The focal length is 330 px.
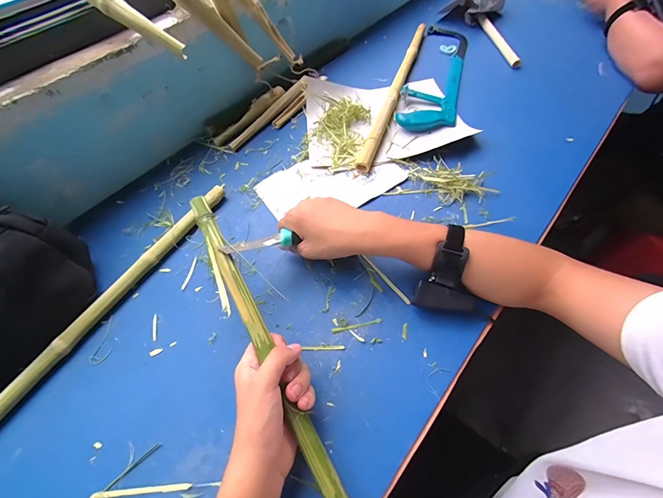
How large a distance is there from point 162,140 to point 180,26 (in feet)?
0.61

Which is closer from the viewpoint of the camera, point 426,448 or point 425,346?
point 425,346

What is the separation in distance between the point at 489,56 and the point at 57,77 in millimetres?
821

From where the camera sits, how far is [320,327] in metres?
0.42

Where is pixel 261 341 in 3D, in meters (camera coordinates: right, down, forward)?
(-0.076, 0.100, 0.351)

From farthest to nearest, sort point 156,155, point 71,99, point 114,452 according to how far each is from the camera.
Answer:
1. point 156,155
2. point 71,99
3. point 114,452

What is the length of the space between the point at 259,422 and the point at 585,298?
351 millimetres

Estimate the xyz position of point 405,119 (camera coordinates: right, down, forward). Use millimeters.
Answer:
(136, -239, 601)

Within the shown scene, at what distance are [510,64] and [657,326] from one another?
661 mm

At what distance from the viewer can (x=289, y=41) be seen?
676 millimetres

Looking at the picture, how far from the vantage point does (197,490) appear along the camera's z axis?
32.8cm

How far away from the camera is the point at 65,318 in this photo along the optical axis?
41.8 centimetres

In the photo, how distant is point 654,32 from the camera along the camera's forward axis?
2.083ft

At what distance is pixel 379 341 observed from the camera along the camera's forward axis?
40.5cm

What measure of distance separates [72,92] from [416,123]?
538 mm

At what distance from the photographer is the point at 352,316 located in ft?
1.39

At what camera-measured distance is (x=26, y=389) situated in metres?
0.38

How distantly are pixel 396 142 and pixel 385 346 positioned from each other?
378 mm

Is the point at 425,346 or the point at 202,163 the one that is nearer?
the point at 425,346

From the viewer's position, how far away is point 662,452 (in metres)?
0.22

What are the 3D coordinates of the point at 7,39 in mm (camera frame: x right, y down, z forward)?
(-449, -290, 452)

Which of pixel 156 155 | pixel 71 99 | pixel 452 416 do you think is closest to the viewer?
pixel 71 99

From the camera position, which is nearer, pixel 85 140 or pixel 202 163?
pixel 85 140
